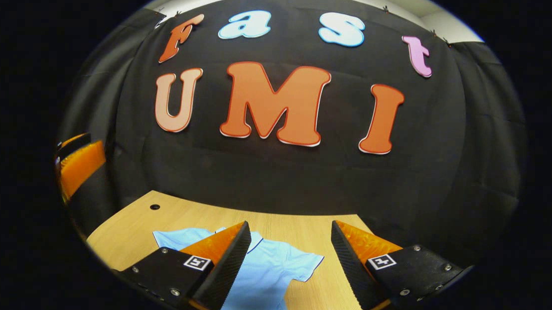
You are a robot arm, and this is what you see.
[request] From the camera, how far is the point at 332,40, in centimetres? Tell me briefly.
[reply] It's about 43.4 cm away.
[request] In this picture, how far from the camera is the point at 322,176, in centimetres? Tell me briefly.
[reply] Approximately 57.4 cm.
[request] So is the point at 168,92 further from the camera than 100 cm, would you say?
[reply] no
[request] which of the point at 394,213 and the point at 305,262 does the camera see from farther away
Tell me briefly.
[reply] The point at 394,213.
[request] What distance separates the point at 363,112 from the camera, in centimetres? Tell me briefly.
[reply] The camera is 49.6 cm from the point at 363,112.
